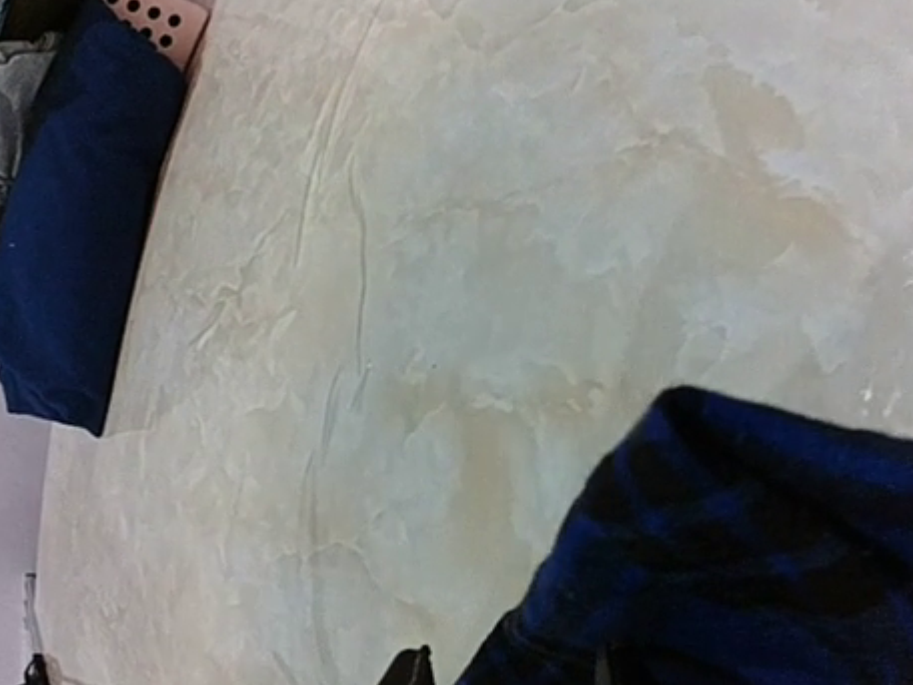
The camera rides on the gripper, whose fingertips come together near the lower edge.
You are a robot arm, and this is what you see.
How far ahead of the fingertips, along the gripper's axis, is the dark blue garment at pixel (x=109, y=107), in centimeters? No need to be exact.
That'd be 32 cm.
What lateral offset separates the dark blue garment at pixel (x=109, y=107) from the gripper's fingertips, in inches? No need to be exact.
Approximately 10 in to the left.
